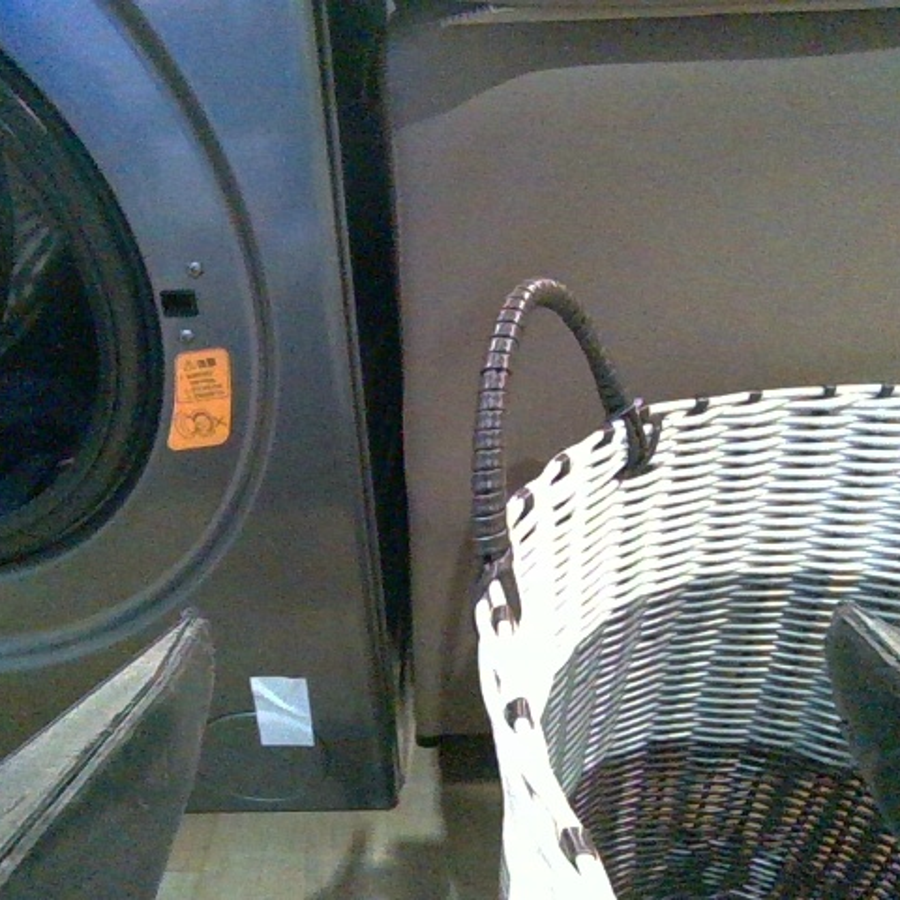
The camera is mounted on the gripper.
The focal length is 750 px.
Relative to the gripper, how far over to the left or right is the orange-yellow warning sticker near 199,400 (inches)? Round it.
left: 6 inches

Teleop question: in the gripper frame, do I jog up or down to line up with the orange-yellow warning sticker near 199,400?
down

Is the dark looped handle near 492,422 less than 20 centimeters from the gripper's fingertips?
yes

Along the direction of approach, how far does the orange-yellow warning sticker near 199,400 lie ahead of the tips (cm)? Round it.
31 centimeters

